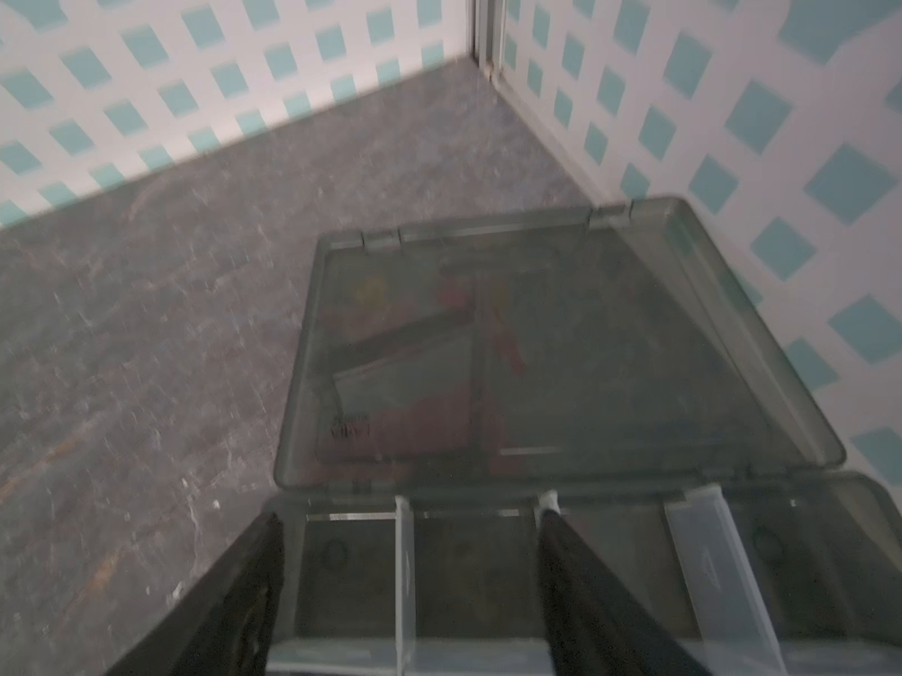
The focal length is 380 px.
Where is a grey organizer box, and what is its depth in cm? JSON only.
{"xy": [537, 360], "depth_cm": 26.7}
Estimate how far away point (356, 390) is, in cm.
27.4
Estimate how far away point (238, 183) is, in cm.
39.8
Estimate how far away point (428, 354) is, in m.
0.28
